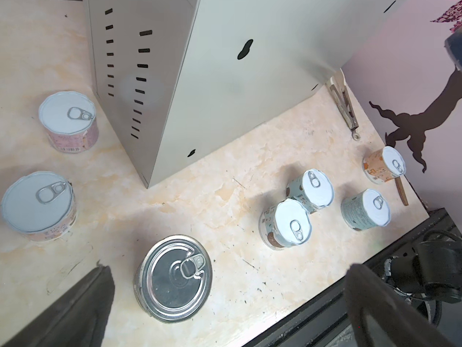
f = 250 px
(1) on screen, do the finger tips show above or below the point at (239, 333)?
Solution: Above
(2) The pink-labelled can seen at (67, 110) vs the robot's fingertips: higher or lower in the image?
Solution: Higher
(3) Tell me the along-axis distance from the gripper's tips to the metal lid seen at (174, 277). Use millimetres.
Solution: Approximately 131 millimetres
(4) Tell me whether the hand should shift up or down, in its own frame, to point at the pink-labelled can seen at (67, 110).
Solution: Down
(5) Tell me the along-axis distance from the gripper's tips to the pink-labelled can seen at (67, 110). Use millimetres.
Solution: Approximately 297 millimetres
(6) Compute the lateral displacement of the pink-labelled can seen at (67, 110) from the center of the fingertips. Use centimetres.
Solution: 23.9 centimetres left
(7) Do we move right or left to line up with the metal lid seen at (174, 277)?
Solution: Left
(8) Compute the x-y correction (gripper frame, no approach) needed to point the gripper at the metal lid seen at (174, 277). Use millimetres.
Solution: 58 millimetres left, then 175 millimetres down
